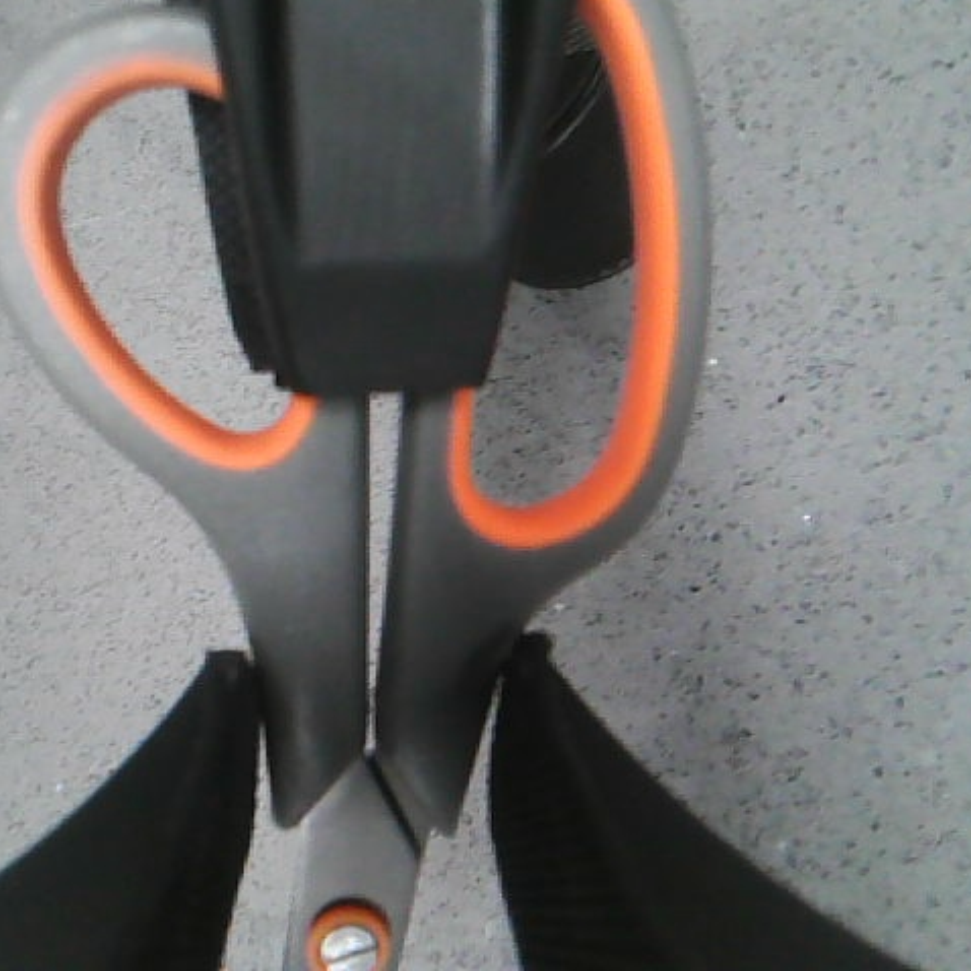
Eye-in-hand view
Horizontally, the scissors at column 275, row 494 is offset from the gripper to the left.
